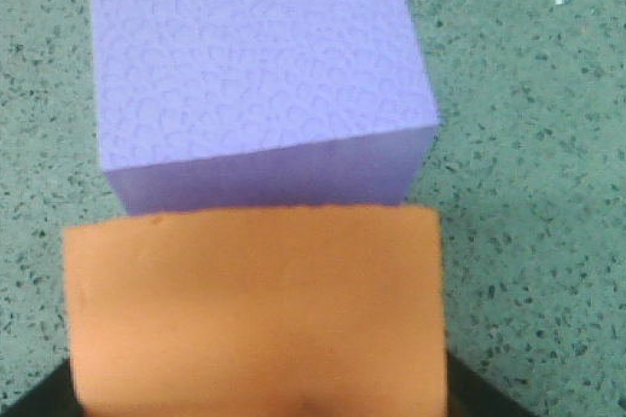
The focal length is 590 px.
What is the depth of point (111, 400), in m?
0.085
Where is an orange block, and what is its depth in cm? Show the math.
Pixel: (259, 347)
Edges: (75, 384), (445, 374)
Size in the image = √((445 − 75)² + (384 − 374)²) = 370 px
True size ≈ 5.4 cm
Distance = focal length × true size / size in the image = 590 × 5.4 / 370 = 8.6 cm
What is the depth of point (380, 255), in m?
0.086
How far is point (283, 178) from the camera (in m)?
0.114
